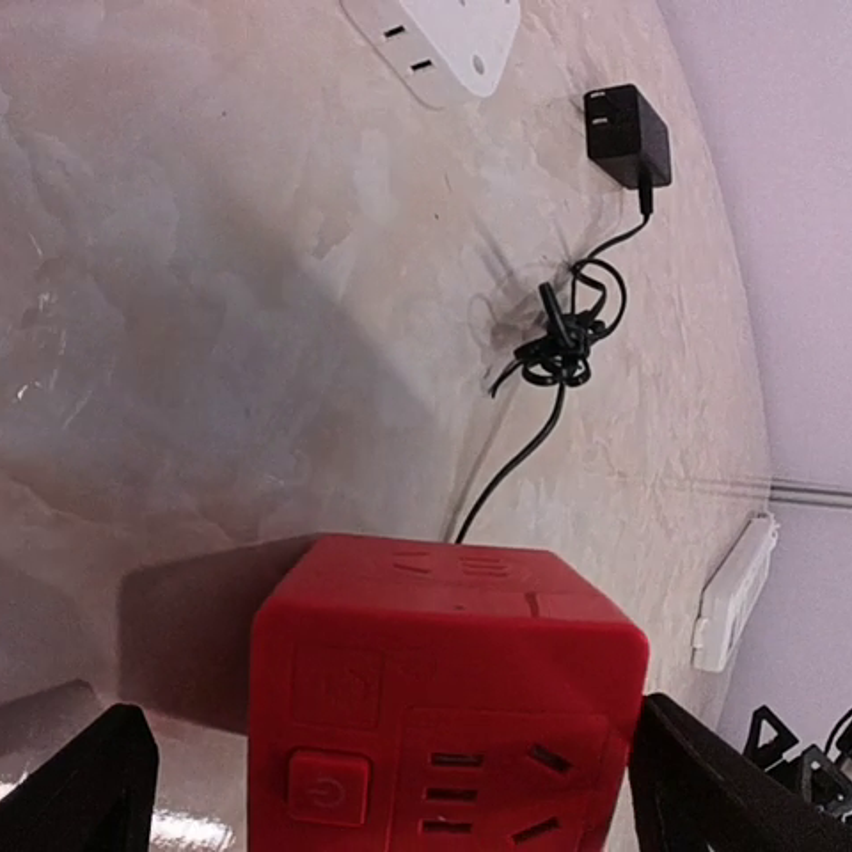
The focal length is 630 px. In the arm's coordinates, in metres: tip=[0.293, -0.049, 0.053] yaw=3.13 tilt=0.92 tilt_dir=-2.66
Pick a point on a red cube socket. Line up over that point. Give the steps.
Red cube socket: at (446, 691)
Where the gripper would land: (387, 737)
Gap right in the picture ≈ -0.002 m
Gap up in the picture ≈ 0.014 m
Picture right, in the arm's axes = (cos(yaw), sin(yaw)) = (cos(3.13), sin(3.13)) = (-1.000, 0.012)
Picture up, in the arm's axes = (-sin(yaw), cos(yaw)) = (-0.012, -1.000)
Move = gap right × picture right + gap up × picture up = -0.002 × (-1.000, 0.012) + 0.014 × (-0.012, -1.000) = (0.002, -0.014) m
Goal = tip + move = (0.293, -0.049) + (0.002, -0.014) = (0.295, -0.063) m
Distance to move = √(0.002² + (-0.014)²) = 0.014 m
Lined up to begin with (within 0.02 m)? 0.014 < 0.02, so yes
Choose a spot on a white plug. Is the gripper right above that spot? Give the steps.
White plug: at (446, 48)
Where the gripper would land: (387, 737)
Gap right in the picture ≈ 0.059 m
Gap up in the picture ≈ 0.147 m
Picture right, in the arm's axes = (cos(yaw), sin(yaw)) = (cos(3.13), sin(3.13)) = (-1.000, 0.012)
Picture up, in the arm's axes = (-sin(yaw), cos(yaw)) = (-0.012, -1.000)
Move = gap right × picture right + gap up × picture up = 0.059 × (-1.000, 0.012) + 0.147 × (-0.012, -1.000) = (-0.061, -0.146) m
Goal = tip + move = (0.293, -0.049) + (-0.061, -0.146) = (0.232, -0.195) m
Distance to move = √((-0.061)² + (-0.146)²) = 0.158 m
Lined up (within 0.02 m)? 0.158 ≥ 0.02, so no
